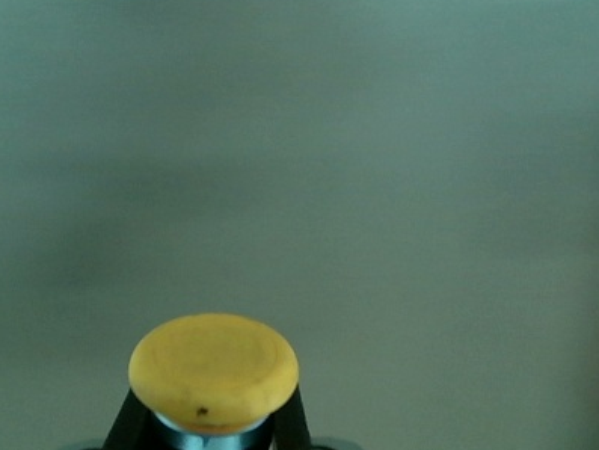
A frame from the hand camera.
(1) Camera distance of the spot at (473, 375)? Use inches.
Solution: The camera is 16.4 in from the spot at (473, 375).
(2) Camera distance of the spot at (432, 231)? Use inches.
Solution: The camera is 14.6 in from the spot at (432, 231).
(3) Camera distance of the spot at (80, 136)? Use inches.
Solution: The camera is 13.9 in from the spot at (80, 136).
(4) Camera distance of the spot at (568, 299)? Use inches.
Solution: The camera is 15.2 in from the spot at (568, 299).
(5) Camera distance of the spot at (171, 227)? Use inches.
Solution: The camera is 14.9 in from the spot at (171, 227).
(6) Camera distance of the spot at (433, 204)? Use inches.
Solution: The camera is 14.3 in from the spot at (433, 204).
